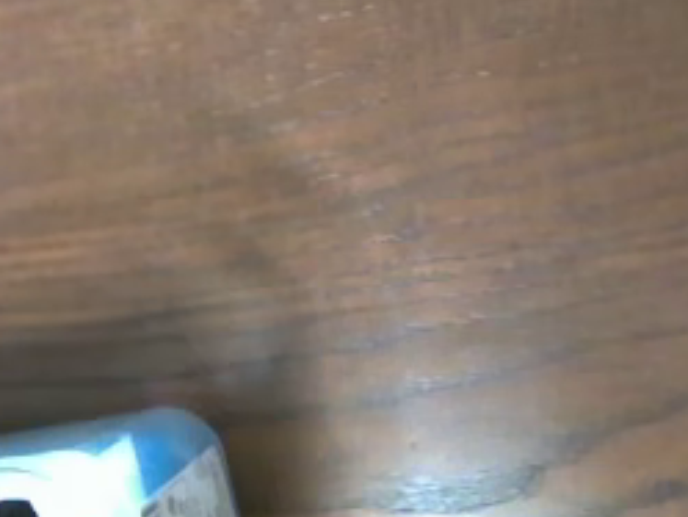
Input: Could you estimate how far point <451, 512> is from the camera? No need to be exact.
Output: approx. 11 inches
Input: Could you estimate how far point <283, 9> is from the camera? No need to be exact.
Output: approx. 11 inches
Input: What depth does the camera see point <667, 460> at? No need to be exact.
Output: approx. 10 inches
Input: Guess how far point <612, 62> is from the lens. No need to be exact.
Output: approx. 10 inches
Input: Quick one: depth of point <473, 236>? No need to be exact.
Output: approx. 10 inches
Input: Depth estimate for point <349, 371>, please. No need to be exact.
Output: approx. 11 inches
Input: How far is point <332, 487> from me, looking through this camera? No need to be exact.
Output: approx. 11 inches
